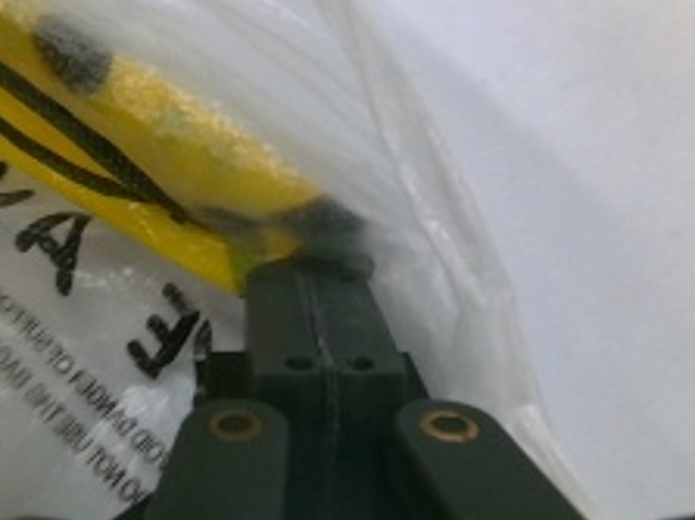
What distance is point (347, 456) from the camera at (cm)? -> 7.8 cm
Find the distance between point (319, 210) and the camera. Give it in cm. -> 9.4 cm
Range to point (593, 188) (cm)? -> 12.9 cm
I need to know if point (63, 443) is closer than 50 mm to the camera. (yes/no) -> no
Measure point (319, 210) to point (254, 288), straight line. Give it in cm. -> 1.4 cm
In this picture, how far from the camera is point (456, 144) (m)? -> 0.123 m
